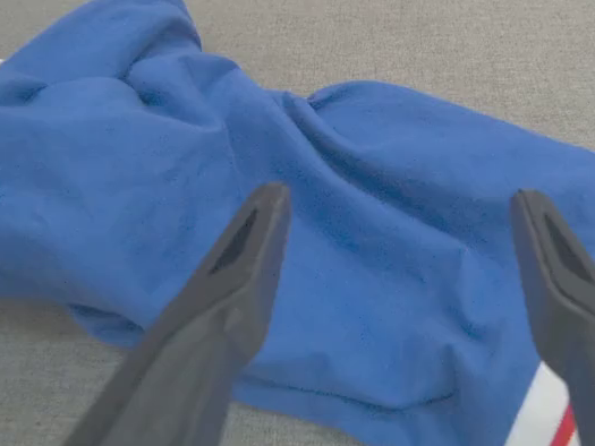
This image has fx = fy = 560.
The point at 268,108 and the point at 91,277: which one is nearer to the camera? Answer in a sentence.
Between the point at 91,277 and the point at 268,108, the nearer to the camera turns out to be the point at 91,277.

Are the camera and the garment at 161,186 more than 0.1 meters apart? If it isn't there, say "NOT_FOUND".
Yes

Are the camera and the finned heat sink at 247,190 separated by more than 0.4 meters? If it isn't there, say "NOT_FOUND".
NOT_FOUND

